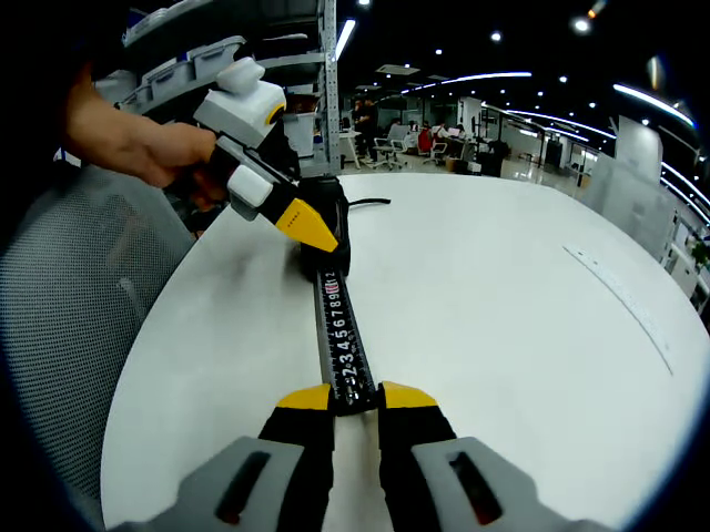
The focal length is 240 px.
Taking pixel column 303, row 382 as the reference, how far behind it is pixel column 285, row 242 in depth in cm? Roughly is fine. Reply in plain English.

Depth difference is 15 centimetres.

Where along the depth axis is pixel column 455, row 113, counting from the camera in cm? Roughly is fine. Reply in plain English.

I'd say 456 centimetres.

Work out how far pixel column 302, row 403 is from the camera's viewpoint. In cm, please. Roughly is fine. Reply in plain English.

The camera is 8 centimetres from pixel column 302, row 403.

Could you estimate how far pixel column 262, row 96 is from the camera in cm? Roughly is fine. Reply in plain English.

Approximately 15 centimetres.

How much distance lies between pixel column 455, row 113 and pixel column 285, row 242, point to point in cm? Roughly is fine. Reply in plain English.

638 centimetres

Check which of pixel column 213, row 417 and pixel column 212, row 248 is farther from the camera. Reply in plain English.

Looks like pixel column 212, row 248.

